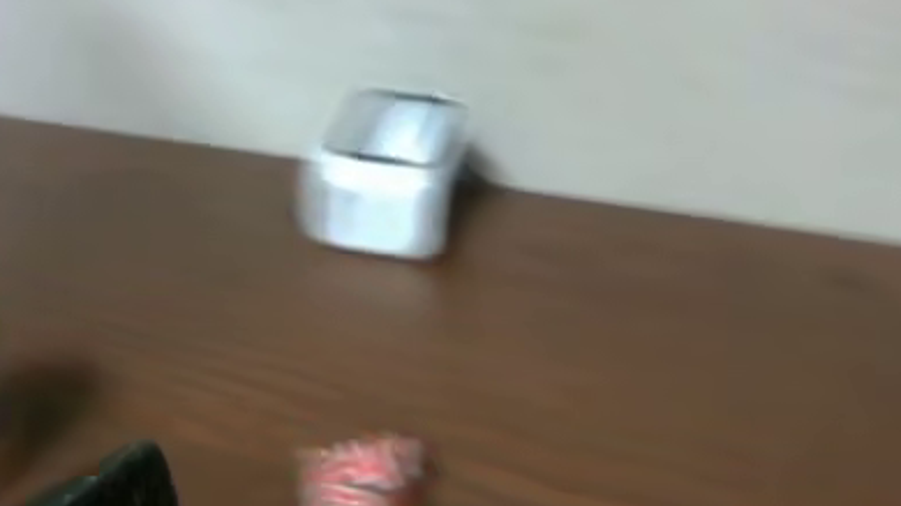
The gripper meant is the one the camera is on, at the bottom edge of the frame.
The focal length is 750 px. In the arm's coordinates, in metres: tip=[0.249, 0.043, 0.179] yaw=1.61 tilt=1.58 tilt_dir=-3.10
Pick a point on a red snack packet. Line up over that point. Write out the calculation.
Red snack packet: at (366, 477)
Spot straight below the gripper: below the image
Gap right in the image ≈ -0.066 m
Gap up in the image ≈ 0.167 m
Image right, in the arm's axes = (cos(yaw), sin(yaw)) = (cos(1.61), sin(1.61)) = (-0.039, 0.999)
Image up, in the arm's axes = (-sin(yaw), cos(yaw)) = (-0.999, -0.039)
Move = gap right × image right + gap up × image up = -0.066 × (-0.039, 0.999) + 0.167 × (-0.999, -0.039) = (-0.164, -0.072) m
Target = tip + move = (0.249, 0.043) + (-0.164, -0.072) = (0.085, -0.029) m
Length of the move = √((-0.164)² + (-0.072)²) = 0.179 m
Already lined up (within 0.02 m)? 0.179 ≥ 0.02, so no
